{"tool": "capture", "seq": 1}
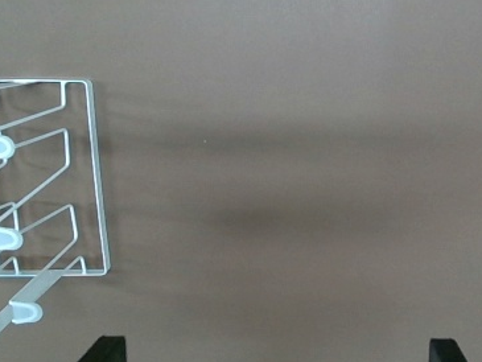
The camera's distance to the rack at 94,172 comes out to 60.1 cm.
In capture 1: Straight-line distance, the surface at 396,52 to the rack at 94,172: 35.9 cm.
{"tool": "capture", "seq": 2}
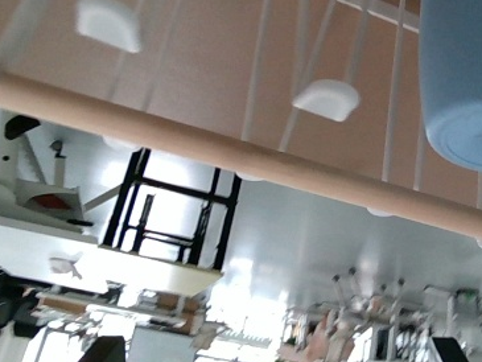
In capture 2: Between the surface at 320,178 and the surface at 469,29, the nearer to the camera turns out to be the surface at 469,29.
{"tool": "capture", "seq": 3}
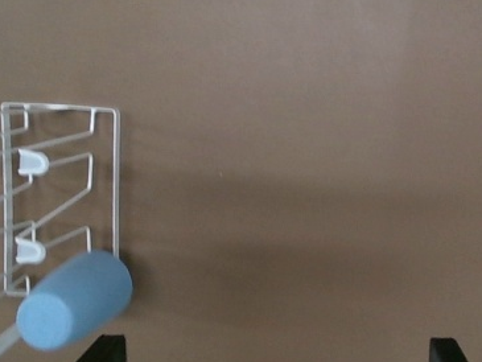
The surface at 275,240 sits 60.7 cm from the camera.
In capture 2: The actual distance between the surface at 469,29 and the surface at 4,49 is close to 17.7 cm.
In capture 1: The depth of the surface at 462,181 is 55.0 cm.
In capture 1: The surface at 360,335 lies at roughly 62.2 cm from the camera.
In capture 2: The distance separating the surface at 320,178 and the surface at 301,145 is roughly 37.6 cm.
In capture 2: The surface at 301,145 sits 59.0 cm from the camera.
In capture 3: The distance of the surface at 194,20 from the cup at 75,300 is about 31.3 cm.
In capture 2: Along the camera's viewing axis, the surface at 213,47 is 44.5 cm out.
